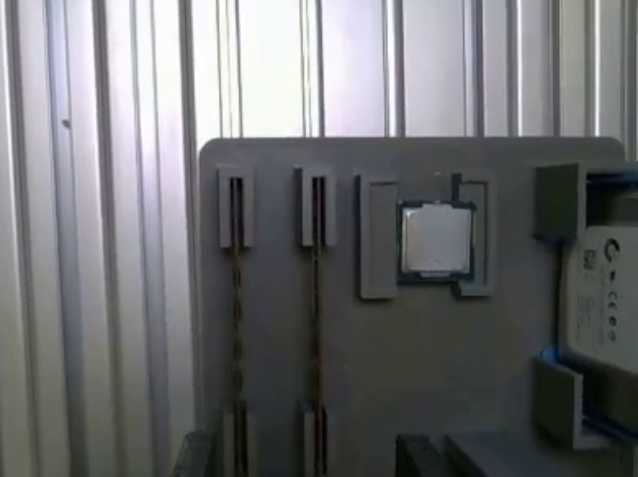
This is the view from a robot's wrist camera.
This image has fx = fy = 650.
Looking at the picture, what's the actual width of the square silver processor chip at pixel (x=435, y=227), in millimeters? 32mm
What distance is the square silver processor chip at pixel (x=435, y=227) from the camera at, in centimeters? That's 29.5cm.
